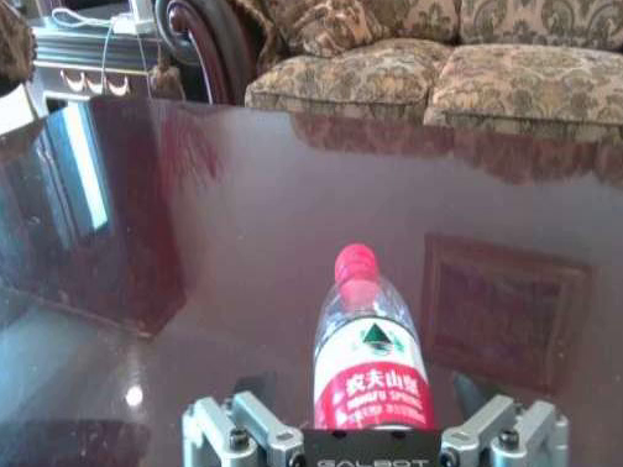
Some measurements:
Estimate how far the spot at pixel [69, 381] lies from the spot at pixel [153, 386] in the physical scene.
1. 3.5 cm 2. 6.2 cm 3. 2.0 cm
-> 2
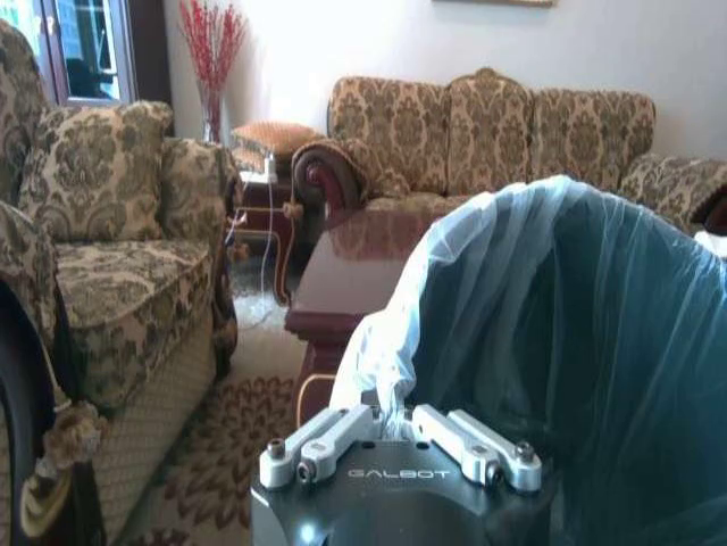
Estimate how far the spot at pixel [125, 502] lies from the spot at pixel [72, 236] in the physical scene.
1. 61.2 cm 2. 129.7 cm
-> 1
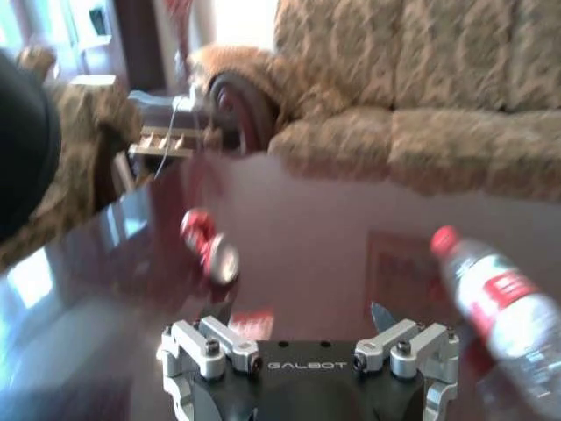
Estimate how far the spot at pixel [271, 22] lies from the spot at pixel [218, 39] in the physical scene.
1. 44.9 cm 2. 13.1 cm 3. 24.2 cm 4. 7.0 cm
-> 1
